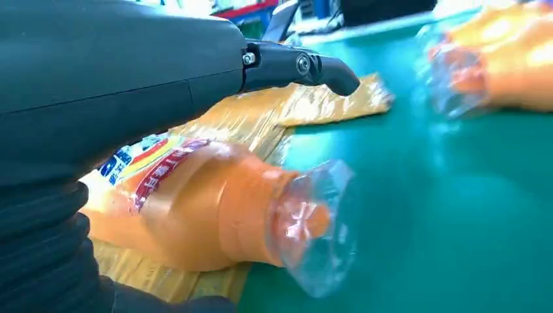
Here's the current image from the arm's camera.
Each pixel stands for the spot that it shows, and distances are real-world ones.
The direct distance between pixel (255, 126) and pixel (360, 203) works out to 15.4 cm.
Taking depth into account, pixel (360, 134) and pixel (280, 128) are 8.0 cm apart.
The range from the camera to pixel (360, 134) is 22.9 cm.
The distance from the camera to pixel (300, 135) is 25.4 cm.
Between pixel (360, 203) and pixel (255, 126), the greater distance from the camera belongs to pixel (255, 126).
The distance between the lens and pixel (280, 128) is 27.3 cm.
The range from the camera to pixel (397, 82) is 29.6 cm.
